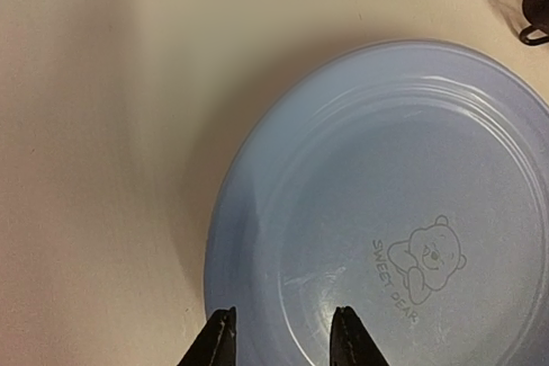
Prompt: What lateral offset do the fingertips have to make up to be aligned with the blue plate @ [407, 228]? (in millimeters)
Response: Right: 56 mm

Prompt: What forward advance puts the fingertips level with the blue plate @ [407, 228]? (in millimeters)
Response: 69 mm

